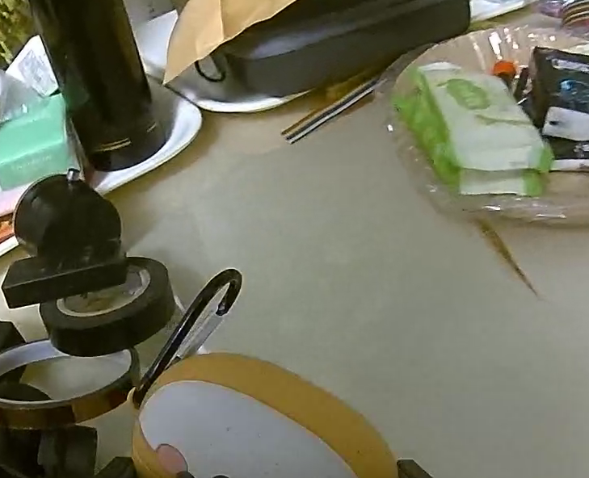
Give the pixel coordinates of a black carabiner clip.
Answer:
[193,323]

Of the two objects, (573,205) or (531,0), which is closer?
(573,205)

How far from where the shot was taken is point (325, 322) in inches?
11.96

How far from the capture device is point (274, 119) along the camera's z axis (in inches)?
18.29

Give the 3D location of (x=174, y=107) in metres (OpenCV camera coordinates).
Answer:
(-0.096, -0.108, 0.479)

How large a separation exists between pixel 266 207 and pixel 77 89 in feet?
0.54

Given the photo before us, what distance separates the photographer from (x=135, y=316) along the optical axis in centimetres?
28.7

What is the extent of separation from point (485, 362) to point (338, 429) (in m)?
0.18

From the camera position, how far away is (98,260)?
0.31 meters

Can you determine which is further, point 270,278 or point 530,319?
point 270,278

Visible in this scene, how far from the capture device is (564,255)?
0.31 metres

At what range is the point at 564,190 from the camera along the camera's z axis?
33.4 centimetres

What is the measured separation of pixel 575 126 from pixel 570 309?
126 mm

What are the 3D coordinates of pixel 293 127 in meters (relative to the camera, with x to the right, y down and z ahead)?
(0.000, -0.083, 0.443)

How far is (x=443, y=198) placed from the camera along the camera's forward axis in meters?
0.34

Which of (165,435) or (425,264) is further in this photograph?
(425,264)

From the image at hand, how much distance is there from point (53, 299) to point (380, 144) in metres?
0.24

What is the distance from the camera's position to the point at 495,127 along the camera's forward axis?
0.32 meters
